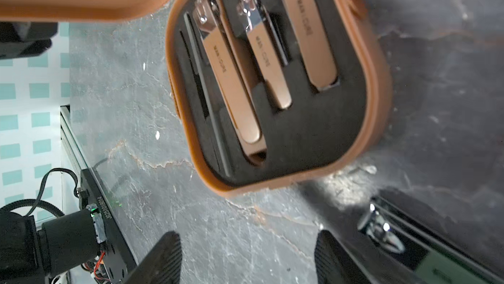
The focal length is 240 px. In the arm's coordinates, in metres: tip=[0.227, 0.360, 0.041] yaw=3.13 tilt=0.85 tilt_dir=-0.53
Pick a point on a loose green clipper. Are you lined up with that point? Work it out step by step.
Loose green clipper: pixel (451, 277)
Where the gripper would land if lowered vertically: (296, 221)
Offset right in the picture: about 0.058 m
Offset up in the picture: about 0.006 m (measured parallel to the ground, though from here the point appears below the landing spot)
Picture right, in the arm's axes = (cos(yaw), sin(yaw)) = (cos(3.13), sin(3.13)) = (-1.000, 0.012)
Picture up, in the arm's axes = (-sin(yaw), cos(yaw)) = (-0.012, -1.000)
Move = offset right * picture right + offset up * picture up = 0.058 * (-1.000, 0.012) + 0.006 * (-0.012, -1.000) = (-0.058, -0.005) m
New position = tip + move = (0.227, 0.360) + (-0.058, -0.005) = (0.169, 0.355) m
Length of the move = sqrt((-0.058)^2 + (-0.005)^2) = 0.058 m
Lined up (within 0.02 m)? 0.058 >= 0.02, so no
